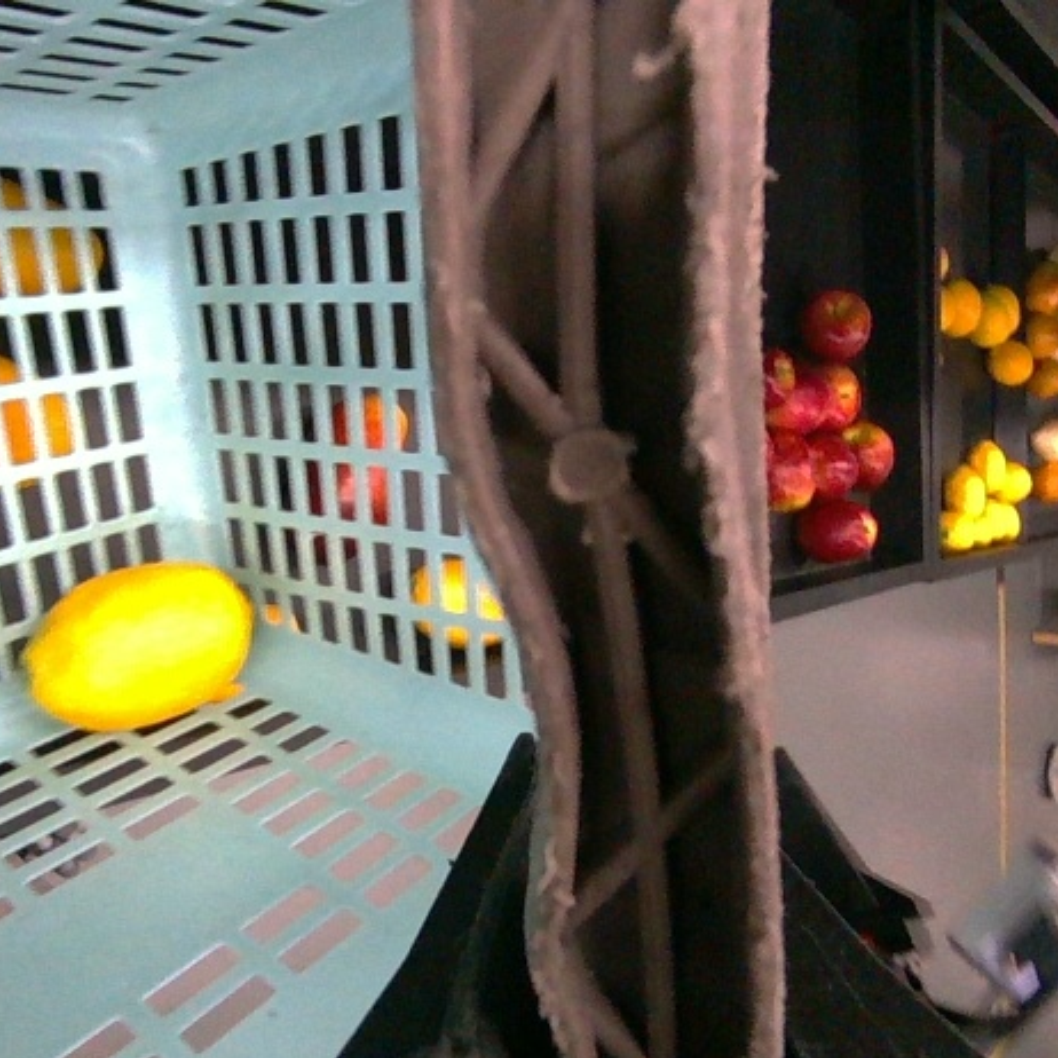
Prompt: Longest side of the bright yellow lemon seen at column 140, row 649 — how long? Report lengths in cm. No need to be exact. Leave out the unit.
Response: 8

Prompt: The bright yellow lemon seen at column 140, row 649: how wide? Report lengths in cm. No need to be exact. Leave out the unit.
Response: 5

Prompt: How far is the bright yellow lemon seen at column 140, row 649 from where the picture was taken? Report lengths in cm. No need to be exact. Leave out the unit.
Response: 31

